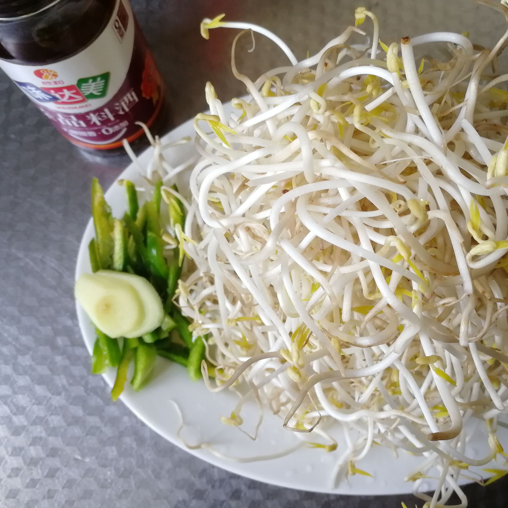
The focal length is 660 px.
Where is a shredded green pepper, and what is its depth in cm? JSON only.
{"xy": [101, 225], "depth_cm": 30.2}
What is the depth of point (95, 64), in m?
0.29
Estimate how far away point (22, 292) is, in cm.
37.0
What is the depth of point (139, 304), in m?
0.29
